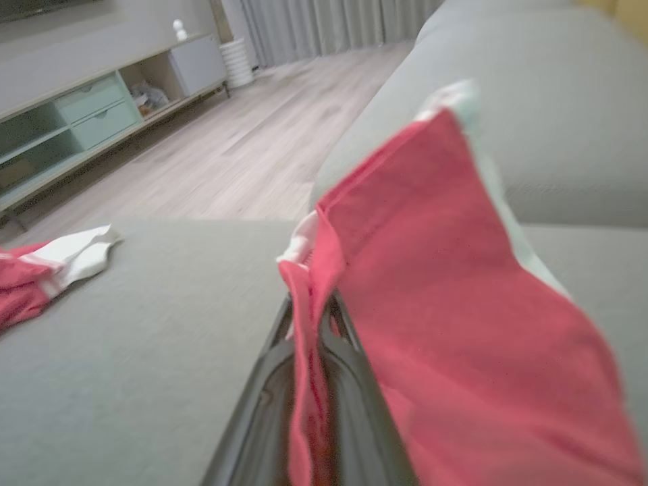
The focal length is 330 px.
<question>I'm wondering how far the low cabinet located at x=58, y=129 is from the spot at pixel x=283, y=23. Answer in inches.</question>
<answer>about 96.9 inches</answer>
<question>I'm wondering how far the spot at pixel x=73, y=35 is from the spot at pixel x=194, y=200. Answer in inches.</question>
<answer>about 64.7 inches</answer>
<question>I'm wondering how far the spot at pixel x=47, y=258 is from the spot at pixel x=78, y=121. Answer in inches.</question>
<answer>about 74.9 inches</answer>
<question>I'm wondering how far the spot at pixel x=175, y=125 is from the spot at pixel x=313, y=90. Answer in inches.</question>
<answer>about 43.2 inches</answer>
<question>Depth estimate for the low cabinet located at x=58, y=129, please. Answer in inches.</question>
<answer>about 68.6 inches</answer>
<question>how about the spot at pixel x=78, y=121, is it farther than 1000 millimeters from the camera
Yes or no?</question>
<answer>yes</answer>
